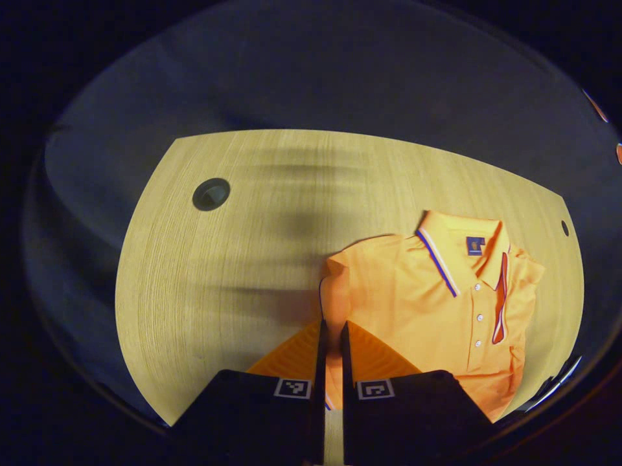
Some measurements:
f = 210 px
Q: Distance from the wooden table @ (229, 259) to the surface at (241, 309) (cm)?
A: 7.0 cm
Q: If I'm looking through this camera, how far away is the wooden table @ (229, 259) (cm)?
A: 23.9 cm
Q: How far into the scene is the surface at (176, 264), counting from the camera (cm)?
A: 23.4 cm
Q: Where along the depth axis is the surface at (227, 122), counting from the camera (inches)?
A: 11.8 in
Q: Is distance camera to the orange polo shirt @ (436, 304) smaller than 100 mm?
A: no
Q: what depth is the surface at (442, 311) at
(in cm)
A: 20.5 cm
